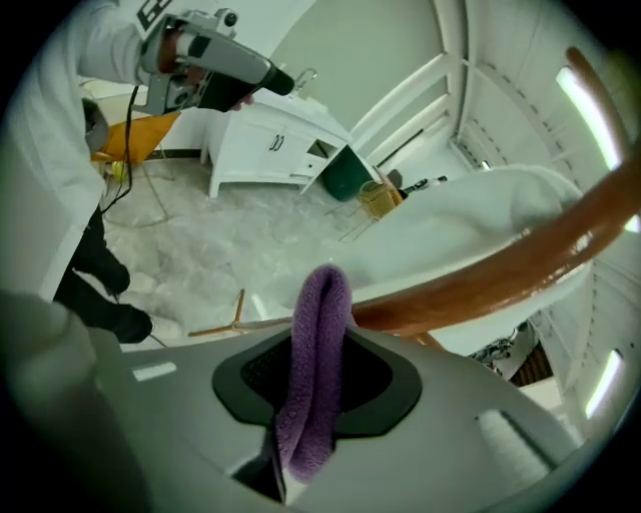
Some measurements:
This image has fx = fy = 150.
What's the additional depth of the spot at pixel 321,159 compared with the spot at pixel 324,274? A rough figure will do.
Around 1.2 m deeper.
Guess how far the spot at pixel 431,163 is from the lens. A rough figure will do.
Maybe 3.2 m.
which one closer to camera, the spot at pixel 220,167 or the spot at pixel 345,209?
That's the spot at pixel 220,167.
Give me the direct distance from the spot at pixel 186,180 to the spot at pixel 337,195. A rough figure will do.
The distance is about 1.7 m.
